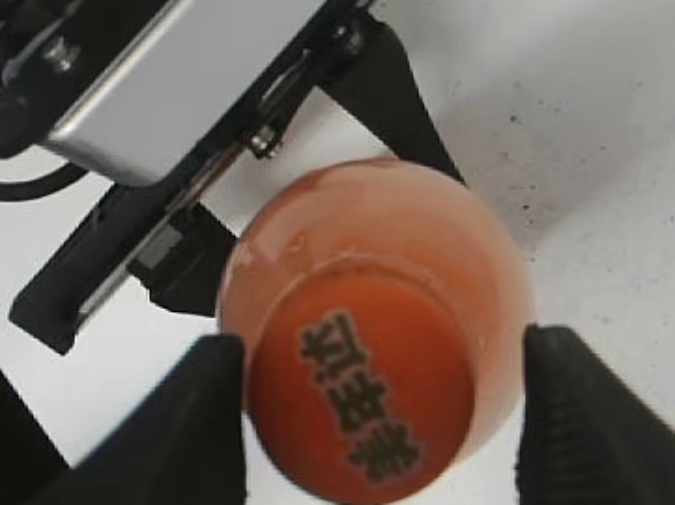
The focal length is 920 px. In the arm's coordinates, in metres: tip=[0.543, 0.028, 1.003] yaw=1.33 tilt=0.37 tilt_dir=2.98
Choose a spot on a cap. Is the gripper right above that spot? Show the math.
Cap: pixel (361, 391)
Where the gripper would land: (383, 403)
Offset right in the picture ~ -0.003 m
Offset up in the picture ~ 0.002 m
Picture right, in the arm's axes = (cos(yaw), sin(yaw)) = (cos(1.33), sin(1.33)) = (0.238, 0.971)
Picture up, in the arm's axes = (-sin(yaw), cos(yaw)) = (-0.971, 0.238)
Move = offset right * picture right + offset up * picture up = -0.003 * (0.238, 0.971) + 0.002 * (-0.971, 0.238) = (-0.003, -0.002) m
New position = tip + move = (0.543, 0.028) + (-0.003, -0.002) = (0.540, 0.026) m
Length of the move = sqrt((-0.003)**2 + (-0.002)**2) = 0.004 m
Lined up (within 0.02 m)? 0.004 < 0.02, so yes
